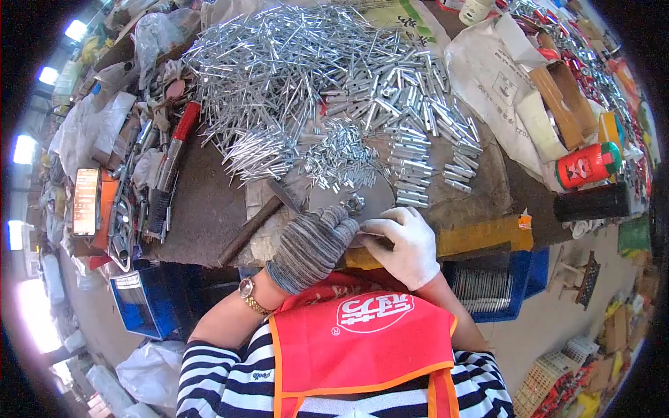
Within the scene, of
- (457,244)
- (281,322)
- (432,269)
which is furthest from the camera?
(457,244)

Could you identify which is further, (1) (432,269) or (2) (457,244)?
(2) (457,244)

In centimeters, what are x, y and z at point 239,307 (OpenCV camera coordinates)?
(-13.5, 12.0, 24.5)

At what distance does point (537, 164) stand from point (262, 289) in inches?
21.35

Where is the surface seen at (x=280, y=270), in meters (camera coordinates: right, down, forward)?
(-0.075, 0.066, 0.255)

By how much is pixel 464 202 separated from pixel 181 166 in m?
0.538

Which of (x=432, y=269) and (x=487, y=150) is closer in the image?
(x=432, y=269)

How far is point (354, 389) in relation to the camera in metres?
0.157

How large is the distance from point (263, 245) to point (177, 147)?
27.2cm

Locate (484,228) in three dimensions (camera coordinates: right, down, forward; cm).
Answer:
(24.6, 1.8, 30.9)

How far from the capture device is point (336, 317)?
0.250 meters

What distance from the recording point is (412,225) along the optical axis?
0.890 ft

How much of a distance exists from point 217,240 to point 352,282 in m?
0.253

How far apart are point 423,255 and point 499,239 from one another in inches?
7.25

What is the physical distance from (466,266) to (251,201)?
0.571m

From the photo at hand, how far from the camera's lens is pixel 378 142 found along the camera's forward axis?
0.332 metres

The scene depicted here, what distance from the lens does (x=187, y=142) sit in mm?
343

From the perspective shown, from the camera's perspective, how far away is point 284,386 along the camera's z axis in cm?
16.1

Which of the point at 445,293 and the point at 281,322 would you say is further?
the point at 445,293

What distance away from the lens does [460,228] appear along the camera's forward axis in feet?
1.029

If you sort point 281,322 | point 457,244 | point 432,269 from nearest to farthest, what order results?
point 281,322 → point 432,269 → point 457,244

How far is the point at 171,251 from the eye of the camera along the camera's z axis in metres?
0.337

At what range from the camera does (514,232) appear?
30.4cm
